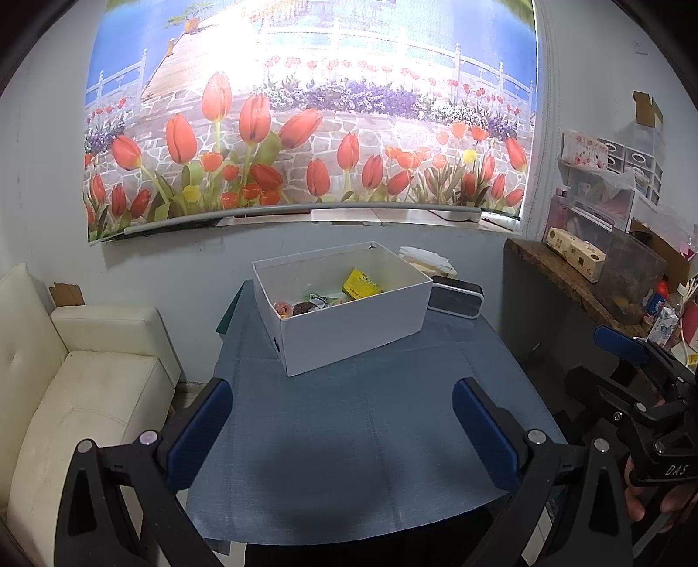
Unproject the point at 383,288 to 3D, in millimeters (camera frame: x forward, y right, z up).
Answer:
(623, 91, 30)

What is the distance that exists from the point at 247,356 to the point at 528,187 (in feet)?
3.309

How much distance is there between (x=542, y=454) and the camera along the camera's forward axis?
0.054 metres

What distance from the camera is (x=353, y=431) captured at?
343 mm

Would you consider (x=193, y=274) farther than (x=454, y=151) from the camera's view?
Yes

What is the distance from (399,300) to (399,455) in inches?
9.84

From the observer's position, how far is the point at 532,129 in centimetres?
61.0

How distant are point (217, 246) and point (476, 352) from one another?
0.715m

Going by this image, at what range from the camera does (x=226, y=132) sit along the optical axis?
0.506 metres

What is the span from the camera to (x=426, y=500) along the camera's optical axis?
25.4cm

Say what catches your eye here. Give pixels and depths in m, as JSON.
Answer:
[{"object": "white box", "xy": [349, 331], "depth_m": 0.428}]

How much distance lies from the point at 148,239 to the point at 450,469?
920 mm

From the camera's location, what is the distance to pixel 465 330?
53.8 cm

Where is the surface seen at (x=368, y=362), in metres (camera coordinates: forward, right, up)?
(0.458, 0.043, -0.106)

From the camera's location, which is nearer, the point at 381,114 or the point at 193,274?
the point at 381,114

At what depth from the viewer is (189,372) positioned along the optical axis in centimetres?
95.8

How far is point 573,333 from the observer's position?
1.039 m

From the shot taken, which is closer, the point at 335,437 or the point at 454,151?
the point at 335,437
